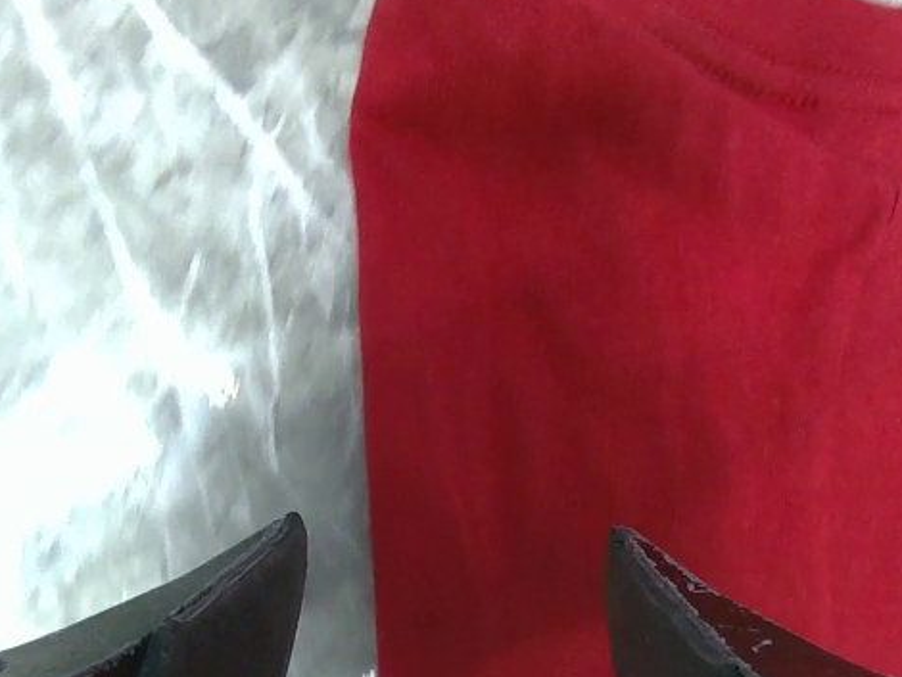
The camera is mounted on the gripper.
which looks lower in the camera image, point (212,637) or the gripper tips point (212,637)
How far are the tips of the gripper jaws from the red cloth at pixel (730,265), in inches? around 3.4in
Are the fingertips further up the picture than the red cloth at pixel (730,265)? no
